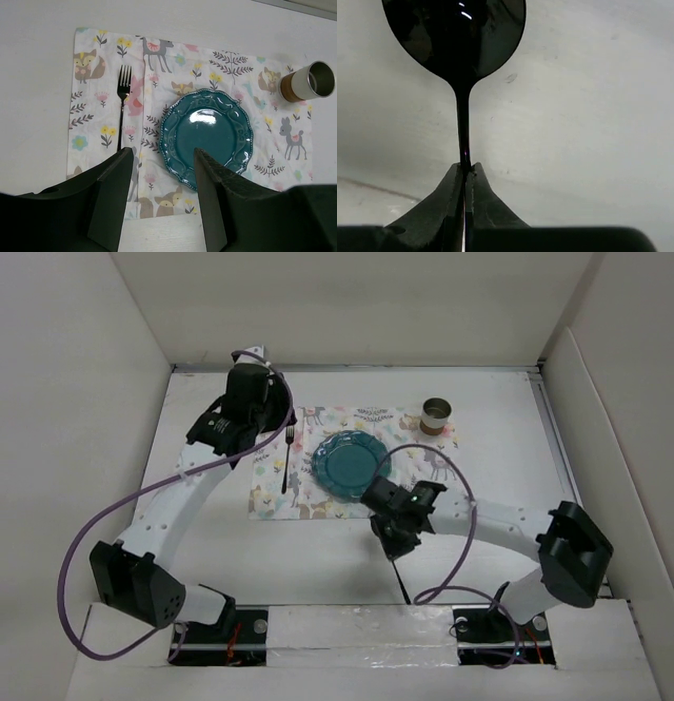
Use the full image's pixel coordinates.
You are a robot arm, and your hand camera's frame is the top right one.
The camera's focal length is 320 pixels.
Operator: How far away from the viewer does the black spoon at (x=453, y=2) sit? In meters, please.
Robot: The black spoon at (x=453, y=2) lies at roughly 0.106 m from the camera.
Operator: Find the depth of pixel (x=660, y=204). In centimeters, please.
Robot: Pixel (x=660, y=204) is at a depth of 23.0 cm.
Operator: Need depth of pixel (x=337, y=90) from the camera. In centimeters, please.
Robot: The distance from the camera to pixel (x=337, y=90) is 16.6 cm.
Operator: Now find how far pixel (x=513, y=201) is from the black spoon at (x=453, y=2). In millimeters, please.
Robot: A string stretched from the black spoon at (x=453, y=2) to pixel (x=513, y=201) would measure 158 mm.
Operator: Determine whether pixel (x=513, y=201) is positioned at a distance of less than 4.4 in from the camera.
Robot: no
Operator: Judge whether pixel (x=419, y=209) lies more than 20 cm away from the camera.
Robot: no
